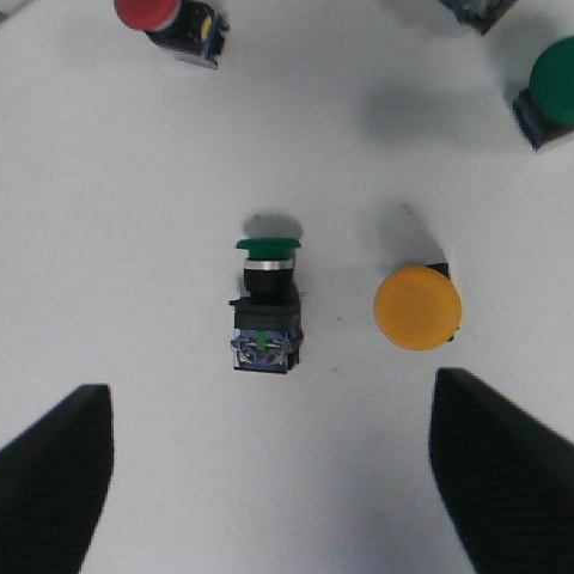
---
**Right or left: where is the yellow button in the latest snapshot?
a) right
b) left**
a) right

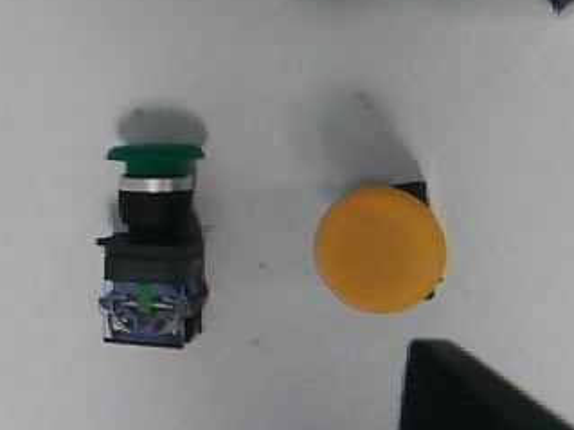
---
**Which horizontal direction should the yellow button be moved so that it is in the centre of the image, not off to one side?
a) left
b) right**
a) left

